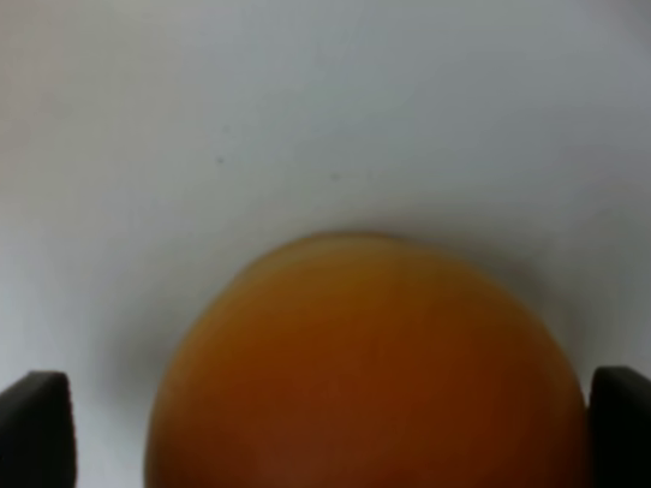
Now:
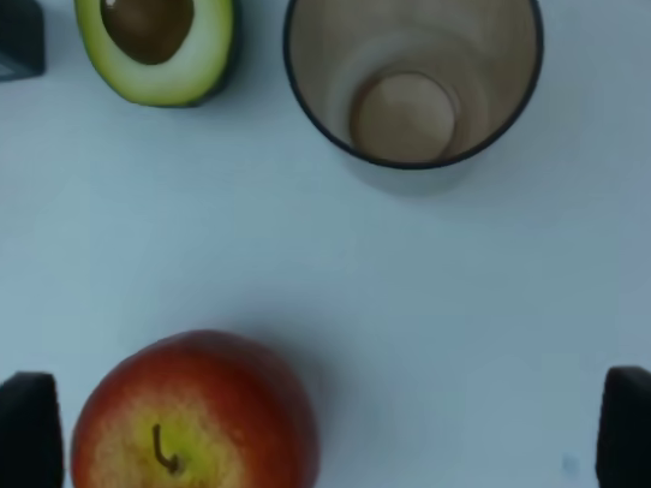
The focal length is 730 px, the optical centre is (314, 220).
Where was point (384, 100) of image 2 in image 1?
out of view
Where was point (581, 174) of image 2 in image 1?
[188, 200]
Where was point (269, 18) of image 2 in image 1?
out of view
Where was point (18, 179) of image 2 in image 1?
out of view
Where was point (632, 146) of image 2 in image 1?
[291, 145]
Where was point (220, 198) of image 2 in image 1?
out of view
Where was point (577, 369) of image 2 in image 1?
out of view
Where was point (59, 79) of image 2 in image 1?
out of view
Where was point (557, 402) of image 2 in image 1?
out of view
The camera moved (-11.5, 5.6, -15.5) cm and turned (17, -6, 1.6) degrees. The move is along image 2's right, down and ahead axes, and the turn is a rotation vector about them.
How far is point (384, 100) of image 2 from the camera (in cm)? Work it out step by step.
Match in image 1: out of view, so can't triangulate
Depth ≈ 29.6 cm
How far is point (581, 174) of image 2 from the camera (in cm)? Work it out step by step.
Match in image 1: (188, 200)
Lens distortion: small
Without the rotation = (188, 200) rotated by (-17, 6, -1.6) degrees = (266, 423)
Disparity in x = 266 - 581 = -315 px
Pixels from centre = 266 - 314 = -48 px
Depth = (focal length * move right - pixels from centre * move ahead) / disparity = (730 * (-11.5) - (-48) * (-15.5)) / (-315) = (-8395 - 744) / (-315) = -9139 / (-315) = 29.0 cm
